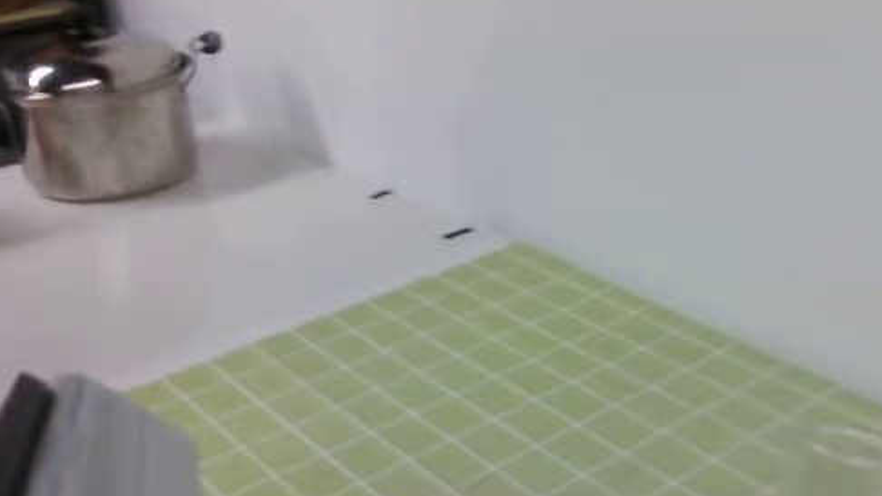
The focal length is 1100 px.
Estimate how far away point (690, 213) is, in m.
0.886
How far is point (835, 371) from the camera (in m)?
0.829
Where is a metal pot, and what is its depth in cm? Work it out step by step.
Location: (104, 131)
Edge pixels: (95, 40), (116, 198)
Apparent span = √((116 - 95)² + (198 - 40)²) = 159 px
Physical span ≈ 17.5 cm
Distance from the camera = focal length × physical span / apparent span = 1100 × 17.5 / 159 = 121.1 cm
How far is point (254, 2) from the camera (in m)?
1.315
